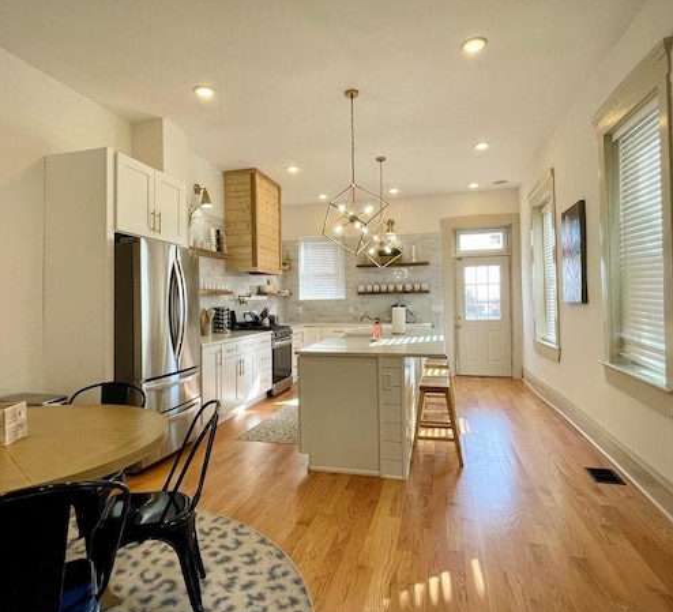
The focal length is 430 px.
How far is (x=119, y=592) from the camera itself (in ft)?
5.83

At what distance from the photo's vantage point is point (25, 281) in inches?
114

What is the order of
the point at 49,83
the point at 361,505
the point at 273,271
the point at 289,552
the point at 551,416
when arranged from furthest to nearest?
the point at 273,271
the point at 551,416
the point at 49,83
the point at 361,505
the point at 289,552

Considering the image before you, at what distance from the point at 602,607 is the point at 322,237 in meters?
6.31

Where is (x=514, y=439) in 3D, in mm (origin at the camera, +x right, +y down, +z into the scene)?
(1508, 1147, 3827)

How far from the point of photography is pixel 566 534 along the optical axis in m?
2.31

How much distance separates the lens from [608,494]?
2.79 metres

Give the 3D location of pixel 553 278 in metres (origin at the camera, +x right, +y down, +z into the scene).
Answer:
(2.45, -0.31, 5.11)

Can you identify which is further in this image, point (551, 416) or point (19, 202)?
point (551, 416)

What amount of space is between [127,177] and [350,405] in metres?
2.39

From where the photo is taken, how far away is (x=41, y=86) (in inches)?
118

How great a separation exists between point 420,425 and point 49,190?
329 cm

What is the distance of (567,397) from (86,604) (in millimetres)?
4408

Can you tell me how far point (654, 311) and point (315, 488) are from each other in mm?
2413

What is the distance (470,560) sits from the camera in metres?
2.06

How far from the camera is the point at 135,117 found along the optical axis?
3.84 meters

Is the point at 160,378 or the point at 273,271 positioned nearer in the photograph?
the point at 160,378

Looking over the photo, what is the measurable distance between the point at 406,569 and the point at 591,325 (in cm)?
270

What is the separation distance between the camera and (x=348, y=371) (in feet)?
10.0

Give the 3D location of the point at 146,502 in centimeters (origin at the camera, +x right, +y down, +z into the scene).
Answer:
(-78, 80, 169)

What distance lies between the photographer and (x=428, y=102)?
3814 millimetres

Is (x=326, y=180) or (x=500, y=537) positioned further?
(x=326, y=180)

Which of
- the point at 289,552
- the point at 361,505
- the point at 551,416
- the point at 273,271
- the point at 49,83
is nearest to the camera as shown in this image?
the point at 289,552
